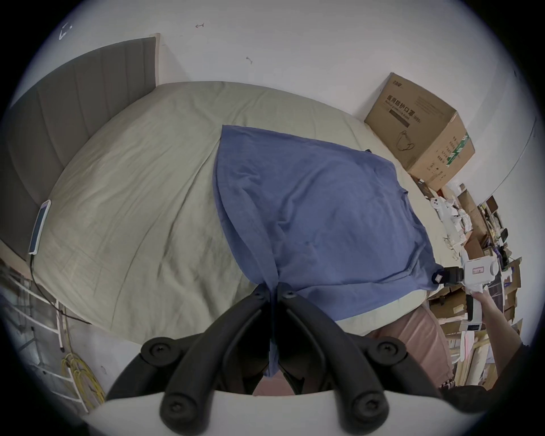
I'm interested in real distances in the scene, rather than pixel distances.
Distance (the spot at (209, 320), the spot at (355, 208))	13.8in
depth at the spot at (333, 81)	29.7in
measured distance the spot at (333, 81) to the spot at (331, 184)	37.1in
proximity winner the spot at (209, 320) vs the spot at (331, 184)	the spot at (209, 320)
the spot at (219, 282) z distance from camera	7.9in
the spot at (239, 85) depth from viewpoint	28.0in
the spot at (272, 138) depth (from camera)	16.0in
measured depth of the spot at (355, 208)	13.2in
